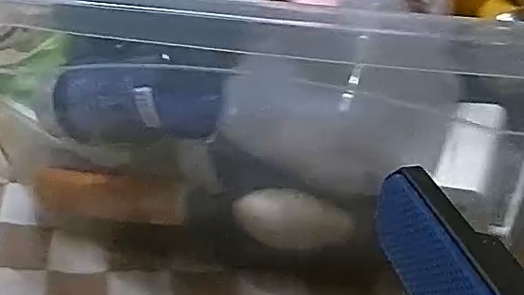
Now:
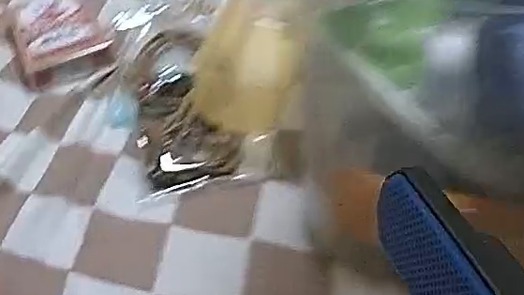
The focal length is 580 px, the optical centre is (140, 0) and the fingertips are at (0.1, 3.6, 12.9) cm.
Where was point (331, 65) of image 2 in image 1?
[0, 105]
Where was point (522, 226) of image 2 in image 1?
[141, 193]
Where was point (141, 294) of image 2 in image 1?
out of view
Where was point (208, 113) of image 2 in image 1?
out of view
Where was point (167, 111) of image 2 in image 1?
out of view
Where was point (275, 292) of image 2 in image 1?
[10, 253]
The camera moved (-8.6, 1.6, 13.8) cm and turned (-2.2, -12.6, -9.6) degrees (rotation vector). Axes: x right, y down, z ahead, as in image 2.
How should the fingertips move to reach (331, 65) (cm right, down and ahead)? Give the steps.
Same point in image 1: (0, 105)
Lens distortion: too large to triangulate
Estimated depth ≈ 17.0 cm
Right of the camera ≈ 5.9 cm
Down from the camera ≈ 2.0 cm
From the fingertips = (right, down, depth) - fingertips = (5.9, 2.0, 17.0) - (0.1, 3.6, 12.9) = (5.8, -1.6, 4.1) cm
Between the fingers? no
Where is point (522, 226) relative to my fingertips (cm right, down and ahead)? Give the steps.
Same point in image 1: (141, 193)
Lens distortion: too large to triangulate
Estimated depth ≈ 15.0 cm
Right of the camera ≈ 12.6 cm
Down from the camera ≈ 7.4 cm
From the fingertips = (right, down, depth) - fingertips = (12.6, 7.4, 15.0) - (0.1, 3.6, 12.9) = (12.5, 3.8, 2.1) cm
Between the fingers? no
